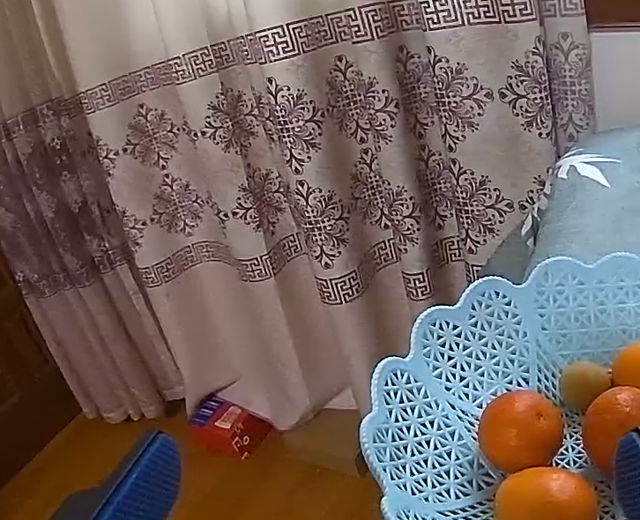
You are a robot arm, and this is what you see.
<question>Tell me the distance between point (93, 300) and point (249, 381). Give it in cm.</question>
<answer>44.9</answer>
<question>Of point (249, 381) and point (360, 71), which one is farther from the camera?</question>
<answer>point (249, 381)</answer>
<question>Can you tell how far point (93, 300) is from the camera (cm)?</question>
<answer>129.8</answer>
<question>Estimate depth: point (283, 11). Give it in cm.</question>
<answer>70.9</answer>
